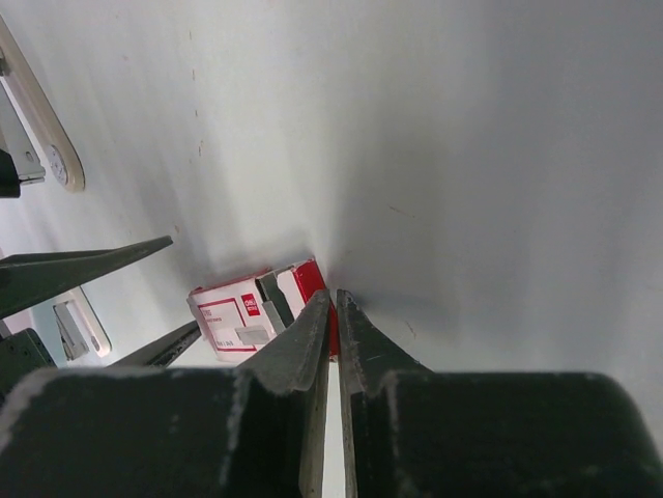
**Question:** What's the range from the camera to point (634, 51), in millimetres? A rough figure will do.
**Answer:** About 75 millimeters.

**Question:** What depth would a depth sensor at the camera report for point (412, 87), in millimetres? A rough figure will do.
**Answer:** I'd estimate 105 millimeters.

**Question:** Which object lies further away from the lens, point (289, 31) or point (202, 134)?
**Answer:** Point (202, 134) is the more distant one.

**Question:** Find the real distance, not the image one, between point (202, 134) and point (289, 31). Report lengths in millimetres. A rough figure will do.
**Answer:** roughly 67 millimeters

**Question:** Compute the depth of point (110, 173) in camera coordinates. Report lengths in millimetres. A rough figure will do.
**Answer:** About 251 millimeters.

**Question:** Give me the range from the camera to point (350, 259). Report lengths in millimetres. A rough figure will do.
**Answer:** Roughly 142 millimeters.

